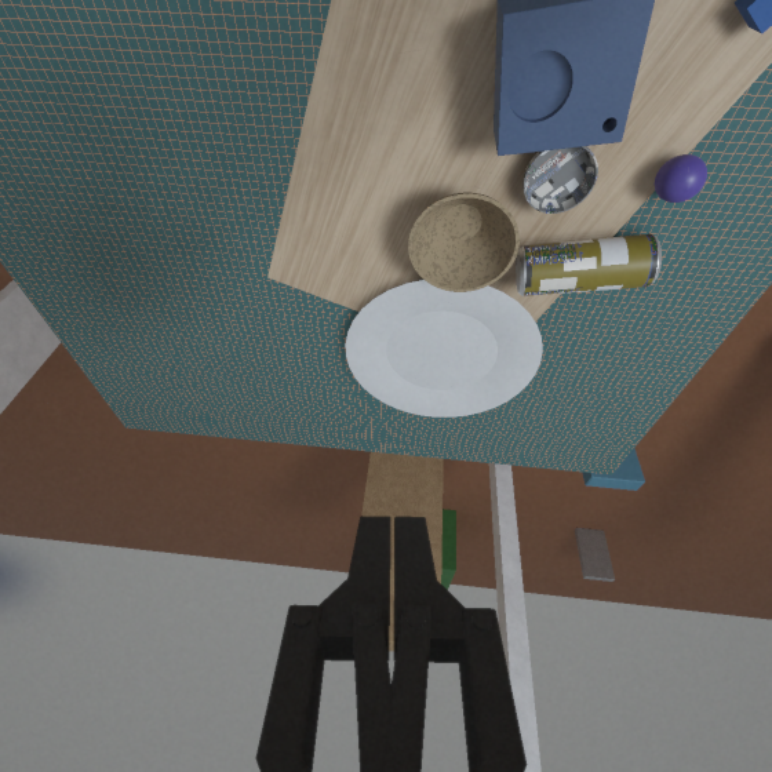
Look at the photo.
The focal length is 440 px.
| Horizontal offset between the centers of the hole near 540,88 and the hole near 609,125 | 63 mm |
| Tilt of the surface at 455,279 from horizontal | 64° |
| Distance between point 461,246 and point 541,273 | 92 mm |
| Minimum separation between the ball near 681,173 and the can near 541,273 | 35 mm |
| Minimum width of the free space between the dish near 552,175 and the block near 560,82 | 10 mm |
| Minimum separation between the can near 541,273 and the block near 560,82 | 109 mm |
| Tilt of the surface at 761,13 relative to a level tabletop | 1° |
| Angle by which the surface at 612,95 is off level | 0° |
